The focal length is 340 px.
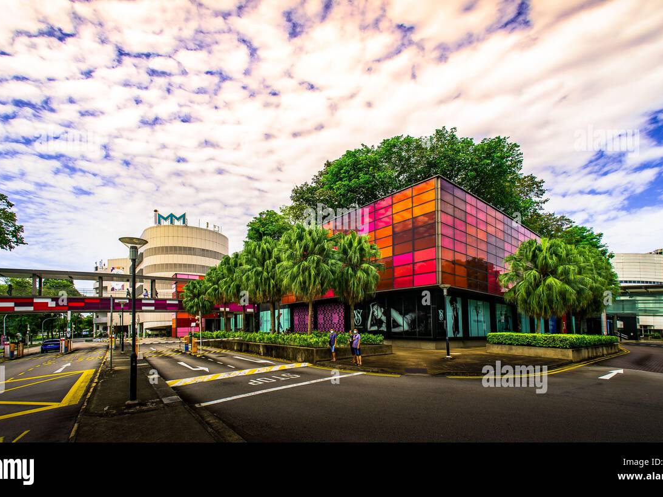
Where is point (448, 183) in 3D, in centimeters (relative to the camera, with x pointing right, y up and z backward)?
(1024, 568, -2963)

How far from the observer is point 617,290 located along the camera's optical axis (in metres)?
40.6

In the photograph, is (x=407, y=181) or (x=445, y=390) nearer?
(x=445, y=390)

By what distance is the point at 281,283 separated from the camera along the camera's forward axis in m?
24.9

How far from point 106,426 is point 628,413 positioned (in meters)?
12.1

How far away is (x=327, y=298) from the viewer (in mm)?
37170

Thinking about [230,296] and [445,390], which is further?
[230,296]

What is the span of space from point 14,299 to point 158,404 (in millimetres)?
43419

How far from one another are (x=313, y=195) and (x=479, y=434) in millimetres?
43677

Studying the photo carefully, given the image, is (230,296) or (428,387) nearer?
(428,387)

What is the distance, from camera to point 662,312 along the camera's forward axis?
72.5m

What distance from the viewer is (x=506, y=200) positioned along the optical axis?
151 ft

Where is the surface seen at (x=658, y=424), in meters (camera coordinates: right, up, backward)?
(7.05, -3.78, -7.24)

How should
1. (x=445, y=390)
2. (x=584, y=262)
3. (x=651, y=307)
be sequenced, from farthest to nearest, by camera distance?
1. (x=651, y=307)
2. (x=584, y=262)
3. (x=445, y=390)

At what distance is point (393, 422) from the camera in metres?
7.45

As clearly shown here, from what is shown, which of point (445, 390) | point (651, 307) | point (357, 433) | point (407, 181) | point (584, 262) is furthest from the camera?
point (651, 307)

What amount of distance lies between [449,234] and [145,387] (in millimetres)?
24130

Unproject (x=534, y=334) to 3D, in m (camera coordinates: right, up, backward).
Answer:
(13.67, -5.75, -22.67)

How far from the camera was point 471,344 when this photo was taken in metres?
30.0

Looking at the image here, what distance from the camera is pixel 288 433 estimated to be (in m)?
6.93

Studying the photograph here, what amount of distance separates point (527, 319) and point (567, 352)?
824 inches

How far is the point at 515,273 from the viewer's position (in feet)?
85.1

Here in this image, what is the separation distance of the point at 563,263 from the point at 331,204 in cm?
2903
